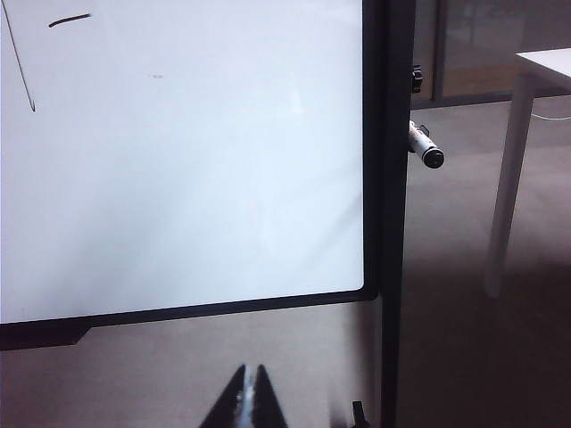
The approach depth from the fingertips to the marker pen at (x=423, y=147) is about twenty-six centimetres.
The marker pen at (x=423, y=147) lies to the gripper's right.
